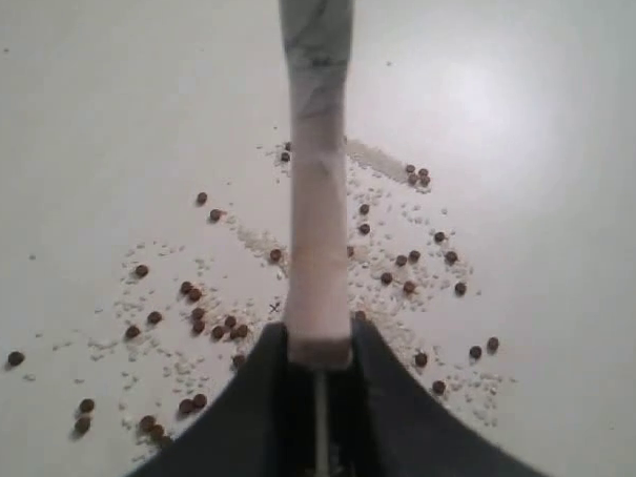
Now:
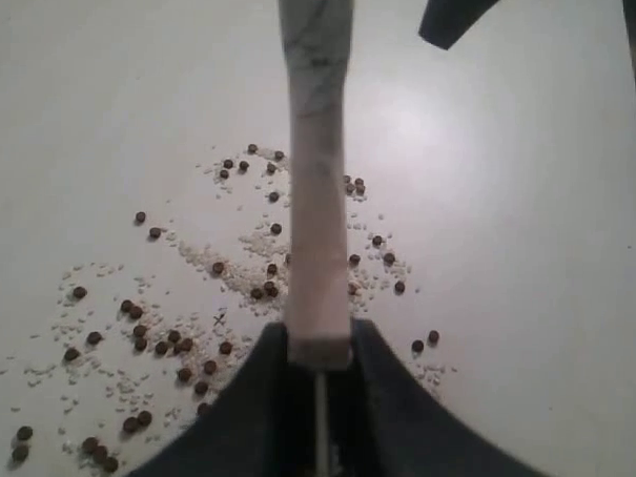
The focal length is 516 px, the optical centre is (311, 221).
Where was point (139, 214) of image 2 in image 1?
[200, 195]
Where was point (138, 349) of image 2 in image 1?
[195, 331]
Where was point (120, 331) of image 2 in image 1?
[179, 312]
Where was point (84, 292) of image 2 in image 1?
[146, 271]
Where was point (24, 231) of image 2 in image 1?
[92, 205]
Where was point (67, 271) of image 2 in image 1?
[131, 248]
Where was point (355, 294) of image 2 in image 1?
[414, 292]
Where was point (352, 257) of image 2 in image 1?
[412, 253]
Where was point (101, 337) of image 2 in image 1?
[161, 317]
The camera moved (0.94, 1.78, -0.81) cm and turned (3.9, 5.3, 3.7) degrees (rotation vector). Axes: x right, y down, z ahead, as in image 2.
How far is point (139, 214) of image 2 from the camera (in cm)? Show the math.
Same point in image 1: (200, 195)
Lens distortion: small
Without the rotation = (200, 195) rotated by (-3.9, -5.3, -3.7) degrees = (149, 239)
Shift in y = 239 − 214 = 25 px
Pixels from centre = 239 − 221 = 18 px
Depth = (focal length × move down − pixels from centre × move ahead) ÷ shift = (516 × 1.78 − 18 × (-0.81)) ÷ 25 = (918.48 − (-14.58)) ÷ 25 = 933.06 ÷ 25 = 37.3 cm
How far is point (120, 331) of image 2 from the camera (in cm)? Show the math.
Same point in image 1: (179, 312)
Lens distortion: small
Without the rotation = (179, 312) rotated by (-3.9, -5.3, -3.7) degrees = (132, 362)
Shift in y = 362 − 331 = 31 px
Pixels from centre = 362 − 221 = 141 px
Depth = (focal length × move down − pixels from centre × move ahead) ÷ shift = (516 × 1.78 − 141 × (-0.81)) ÷ 31 = (918.48 − (-114.21)) ÷ 31 = 1032.69 ÷ 31 = 33.3 cm
